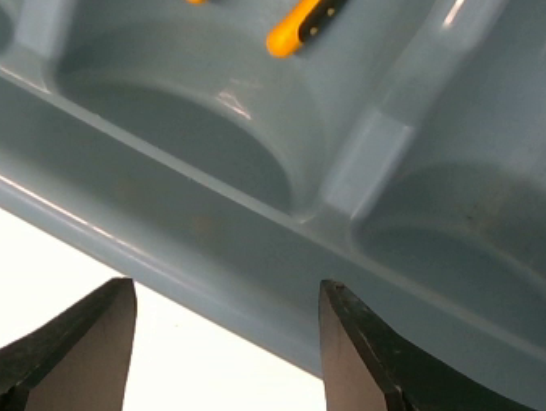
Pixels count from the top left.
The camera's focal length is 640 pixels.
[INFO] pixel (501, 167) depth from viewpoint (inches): 9.8
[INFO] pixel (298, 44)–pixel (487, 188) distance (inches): 3.7
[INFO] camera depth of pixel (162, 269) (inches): 7.6
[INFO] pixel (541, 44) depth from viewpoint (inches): 9.0
